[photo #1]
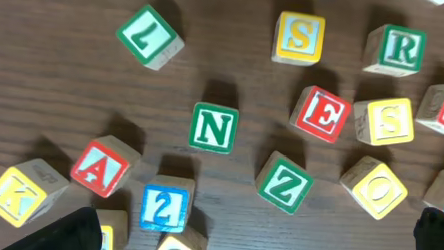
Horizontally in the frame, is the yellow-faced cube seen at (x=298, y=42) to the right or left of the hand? right
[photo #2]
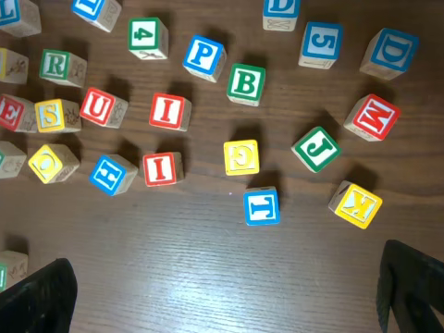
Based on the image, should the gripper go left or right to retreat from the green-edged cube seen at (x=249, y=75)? left
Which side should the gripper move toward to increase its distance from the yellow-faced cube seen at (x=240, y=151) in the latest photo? left
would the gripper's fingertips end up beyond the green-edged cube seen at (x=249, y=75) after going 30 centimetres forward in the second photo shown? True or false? true
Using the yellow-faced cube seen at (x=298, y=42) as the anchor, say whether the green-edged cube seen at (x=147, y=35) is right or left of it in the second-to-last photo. left
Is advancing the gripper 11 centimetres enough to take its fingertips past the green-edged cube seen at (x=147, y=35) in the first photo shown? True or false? false
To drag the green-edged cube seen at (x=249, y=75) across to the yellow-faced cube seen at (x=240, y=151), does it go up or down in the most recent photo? down
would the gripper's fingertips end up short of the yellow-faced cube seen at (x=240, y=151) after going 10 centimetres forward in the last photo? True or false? true
